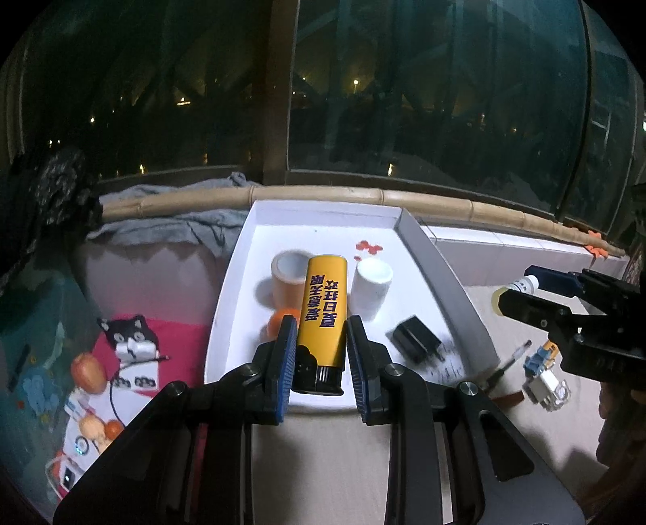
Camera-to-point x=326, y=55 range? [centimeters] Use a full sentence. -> The distance between the camera and point x=326, y=55 comes out to 32.4cm.
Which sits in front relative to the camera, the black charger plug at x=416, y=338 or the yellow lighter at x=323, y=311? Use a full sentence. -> Of the black charger plug at x=416, y=338 and the yellow lighter at x=323, y=311, the lower depth value goes to the yellow lighter.
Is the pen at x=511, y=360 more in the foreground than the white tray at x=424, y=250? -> Yes.
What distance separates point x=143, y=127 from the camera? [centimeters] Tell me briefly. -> Looking through the camera, point x=143, y=127 is about 38.1cm away.
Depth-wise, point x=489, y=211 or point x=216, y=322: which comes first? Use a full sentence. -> Weighing point x=489, y=211 against point x=216, y=322 for camera distance, the nearer is point x=216, y=322.
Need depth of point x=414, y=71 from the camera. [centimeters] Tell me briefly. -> In camera coordinates, point x=414, y=71 has a depth of 34.7cm.
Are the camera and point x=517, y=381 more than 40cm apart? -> No.
